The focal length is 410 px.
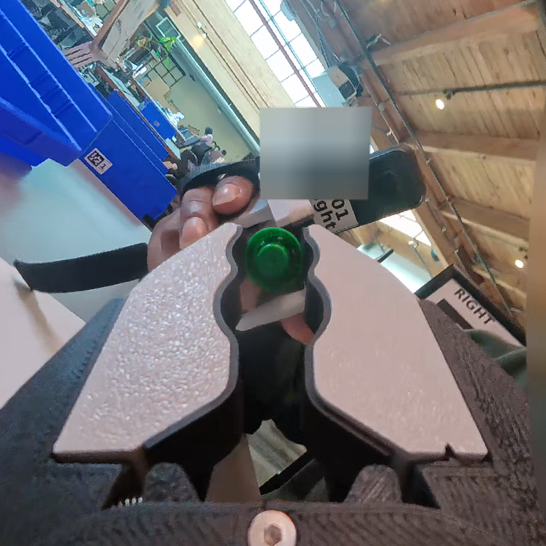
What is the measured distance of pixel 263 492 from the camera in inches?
18.99

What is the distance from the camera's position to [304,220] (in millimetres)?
156

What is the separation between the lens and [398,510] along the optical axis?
2.12 inches

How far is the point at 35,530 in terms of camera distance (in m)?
0.06

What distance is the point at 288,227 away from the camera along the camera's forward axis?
0.545ft

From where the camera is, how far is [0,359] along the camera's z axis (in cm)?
21.7

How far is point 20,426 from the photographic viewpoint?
0.222ft

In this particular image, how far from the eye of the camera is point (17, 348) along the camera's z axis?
0.770 ft
